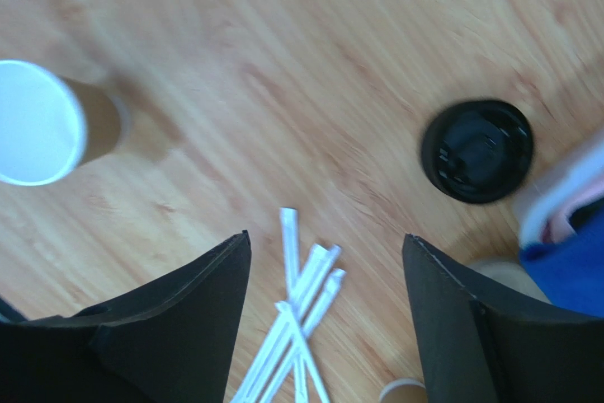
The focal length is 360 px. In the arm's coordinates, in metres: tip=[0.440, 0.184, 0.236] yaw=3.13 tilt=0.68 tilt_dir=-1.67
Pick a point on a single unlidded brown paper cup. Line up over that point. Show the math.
Single unlidded brown paper cup: at (28, 122)
Spot straight below the gripper: (312, 172)
Error right in the image ~ -0.211 m
Error up in the image ~ 0.052 m
Image right, in the arm's axes = (cos(yaw), sin(yaw)) = (cos(3.13), sin(3.13)) = (-1.000, 0.012)
Image up, in the arm's axes = (-sin(yaw), cos(yaw)) = (-0.012, -1.000)
Move = error right * image right + error up * image up = -0.211 * (-1.000, 0.012) + 0.052 * (-0.012, -1.000) = (0.210, -0.055) m
Goal = tip + move = (0.440, 0.184) + (0.210, -0.055) = (0.650, 0.129) m
Length of the move = sqrt(0.210**2 + (-0.055)**2) = 0.217 m
Lined up already (within 0.02 m)? 0.217 >= 0.02, so no
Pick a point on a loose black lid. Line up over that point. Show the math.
Loose black lid: at (477, 151)
Spot straight below the gripper: (312, 172)
Error right in the image ~ 0.149 m
Error up in the image ~ 0.022 m
Image right, in the arm's axes = (cos(yaw), sin(yaw)) = (cos(3.13), sin(3.13)) = (-1.000, 0.012)
Image up, in the arm's axes = (-sin(yaw), cos(yaw)) = (-0.012, -1.000)
Move = error right * image right + error up * image up = 0.149 * (-1.000, 0.012) + 0.022 * (-0.012, -1.000) = (-0.149, -0.020) m
Goal = tip + move = (0.440, 0.184) + (-0.149, -0.020) = (0.291, 0.164) m
Length of the move = sqrt((-0.149)**2 + (-0.020)**2) = 0.150 m
Lined up already (within 0.02 m)? 0.150 >= 0.02, so no
